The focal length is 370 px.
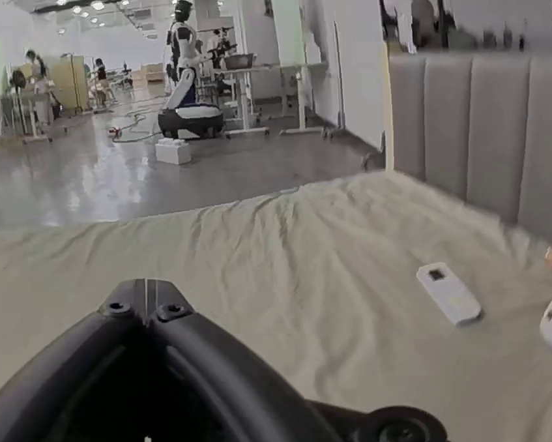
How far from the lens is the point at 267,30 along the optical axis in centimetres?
529.0

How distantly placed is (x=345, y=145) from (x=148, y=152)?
1956 mm

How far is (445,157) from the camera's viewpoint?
0.88 metres

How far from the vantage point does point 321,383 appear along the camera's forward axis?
1.495ft

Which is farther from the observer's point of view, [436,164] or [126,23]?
[126,23]

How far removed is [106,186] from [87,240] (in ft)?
6.88

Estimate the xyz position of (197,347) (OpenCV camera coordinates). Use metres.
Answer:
(-0.016, 0.030, 0.083)

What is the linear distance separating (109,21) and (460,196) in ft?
23.00

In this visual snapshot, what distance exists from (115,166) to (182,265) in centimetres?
284.9

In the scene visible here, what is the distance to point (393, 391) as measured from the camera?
0.43 meters

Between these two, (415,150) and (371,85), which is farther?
(371,85)

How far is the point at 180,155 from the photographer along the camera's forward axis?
3.07 m

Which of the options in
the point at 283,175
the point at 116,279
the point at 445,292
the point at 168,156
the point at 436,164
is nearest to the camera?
the point at 445,292

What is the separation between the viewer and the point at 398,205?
0.90 metres

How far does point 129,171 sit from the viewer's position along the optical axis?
3037mm

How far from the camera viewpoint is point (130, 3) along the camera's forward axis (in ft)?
18.59

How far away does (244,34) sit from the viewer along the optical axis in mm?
5222

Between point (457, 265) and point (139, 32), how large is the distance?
6.98 metres

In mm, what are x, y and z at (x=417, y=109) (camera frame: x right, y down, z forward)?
(389, -266, 933)

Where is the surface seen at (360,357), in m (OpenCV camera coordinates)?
(0.121, 0.184, 0.491)

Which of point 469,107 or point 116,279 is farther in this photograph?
point 469,107

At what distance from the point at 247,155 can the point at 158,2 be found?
4.72 metres

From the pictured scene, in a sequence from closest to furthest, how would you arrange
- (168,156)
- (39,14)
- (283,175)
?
(283,175), (168,156), (39,14)
